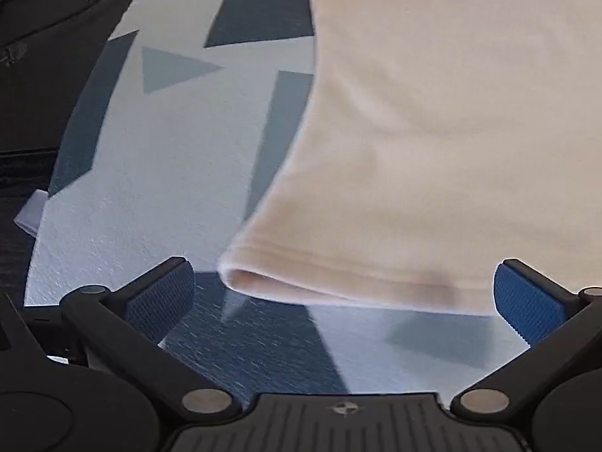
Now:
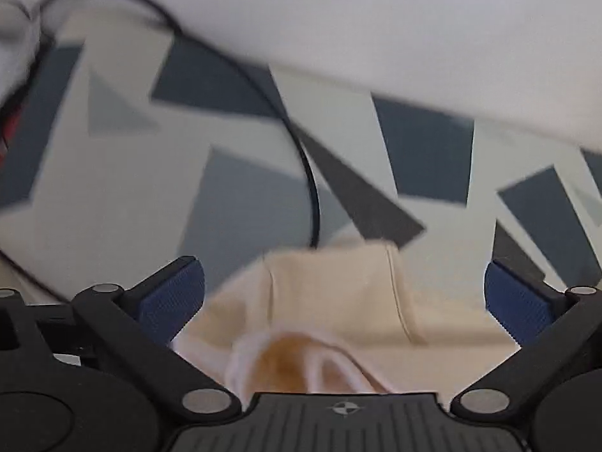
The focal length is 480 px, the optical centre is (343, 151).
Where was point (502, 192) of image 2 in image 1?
out of view
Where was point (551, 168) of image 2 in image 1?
out of view
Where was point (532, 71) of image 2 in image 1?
out of view
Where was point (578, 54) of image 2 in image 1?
out of view
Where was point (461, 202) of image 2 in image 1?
out of view
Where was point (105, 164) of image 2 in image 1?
out of view
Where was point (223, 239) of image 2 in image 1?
out of view
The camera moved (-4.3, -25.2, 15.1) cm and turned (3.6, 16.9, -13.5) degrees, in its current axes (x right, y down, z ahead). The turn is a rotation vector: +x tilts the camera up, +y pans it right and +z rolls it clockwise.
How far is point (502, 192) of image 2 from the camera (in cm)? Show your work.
In image 1: out of view, so can't triangulate
Depth ≈ 39.1 cm
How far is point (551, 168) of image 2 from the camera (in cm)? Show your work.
In image 1: out of view, so can't triangulate
Depth ≈ 44.7 cm
